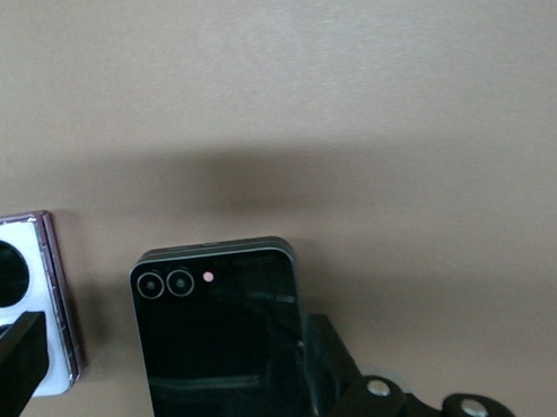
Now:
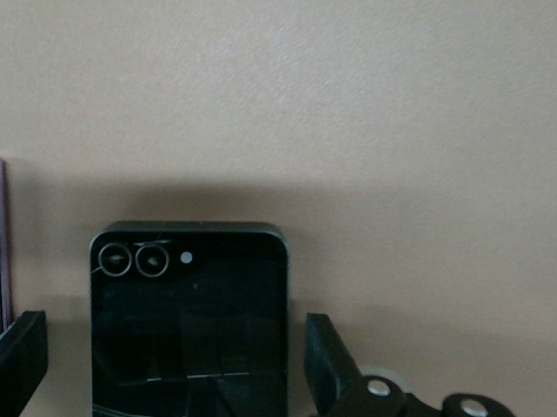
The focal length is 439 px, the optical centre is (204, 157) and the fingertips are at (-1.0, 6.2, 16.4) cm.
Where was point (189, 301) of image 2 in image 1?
[216, 312]
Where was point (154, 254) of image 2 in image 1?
[181, 278]
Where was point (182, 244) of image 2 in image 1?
[203, 266]
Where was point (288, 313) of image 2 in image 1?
[300, 312]
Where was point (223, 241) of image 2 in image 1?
[236, 260]
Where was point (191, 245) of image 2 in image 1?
[210, 266]
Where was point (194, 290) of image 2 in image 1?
[219, 303]
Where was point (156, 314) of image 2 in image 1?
[191, 326]
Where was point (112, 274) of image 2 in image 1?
[150, 297]
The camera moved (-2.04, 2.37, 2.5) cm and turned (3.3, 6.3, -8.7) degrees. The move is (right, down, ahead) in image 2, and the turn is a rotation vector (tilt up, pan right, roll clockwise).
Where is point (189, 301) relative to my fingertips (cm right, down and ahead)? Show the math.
In image 1: (216, 312)
Lens distortion: small
Corrected for the turn = (216, 312) rotated by (-3.3, -6.3, 8.7) degrees = (141, 338)
Disparity in x = 141 - 189 = -48 px
Pixels from centre = 141 - 204 = -63 px
Depth = (focal length × move right - pixels from centre × move ahead) / disparity = (439 × (-2.04) - (-63) × 2.5) / (-48) = (-895.56 - (-157.5)) / (-48) = -738.06 / (-48) = 15.4 cm
Right of the camera = (x - centre x) × depth / focal length = (189 - 204) × 15.4 / 439 = -0.5 cm
Down from the camera = (y - centre y) × depth / focal length = (301 - 157) × 15.4 / 439 = 5.1 cm
From the fingertips = (right, down, depth) - fingertips = (-0.5, 5.1, 15.4) - (-1.0, 6.2, 16.4) = (0.5, -1.1, -1.0) cm
Between the fingers? maybe
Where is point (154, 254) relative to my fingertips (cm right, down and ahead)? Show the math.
In image 1: (181, 278)
Lens distortion: small
Corrected for the turn = (181, 278) rotated by (-3.3, -6.3, 8.7) degrees = (111, 299)
Disparity in y = 299 - 254 = 45 px
Pixels from centre = 299 - 157 = 142 px
Depth = (focal length × move down - pixels from centre × move ahead) / disparity = (439 × 2.37 - 142 × 2.5) / 45 = (1040.43 - 355) / 45 = 685.43 / 45 = 15.2 cm
Right of the camera = (x - centre x) × depth / focal length = (154 - 204) × 15.2 / 439 = -1.7 cm
Down from the camera = (y - centre y) × depth / focal length = (254 - 157) × 15.2 / 439 = 3.4 cm
From the fingertips = (right, down, depth) - fingertips = (-1.7, 3.4, 15.2) - (-1.0, 6.2, 16.4) = (-0.7, -2.8, -1.2) cm
Between the fingers? no
